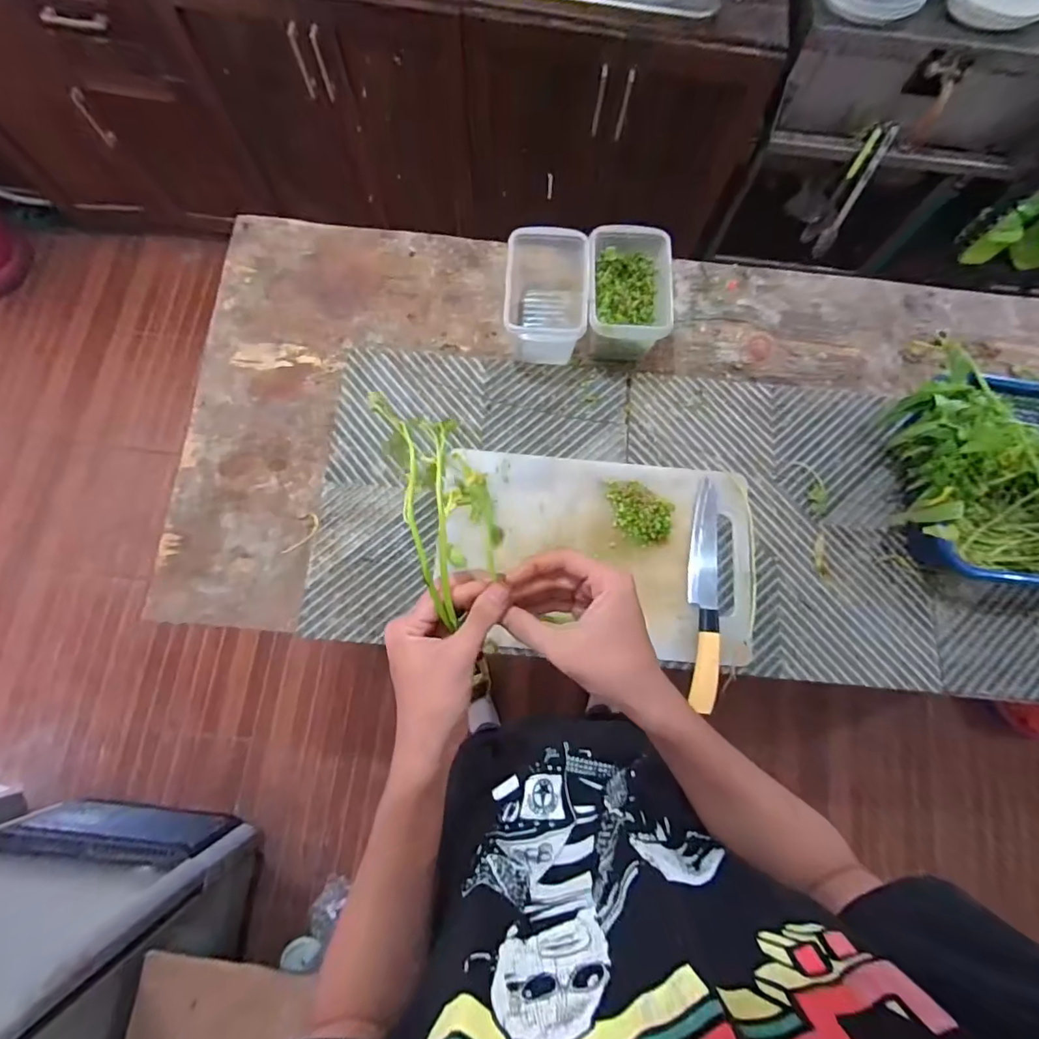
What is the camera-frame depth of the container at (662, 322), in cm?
68.6
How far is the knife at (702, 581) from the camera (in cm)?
63.5
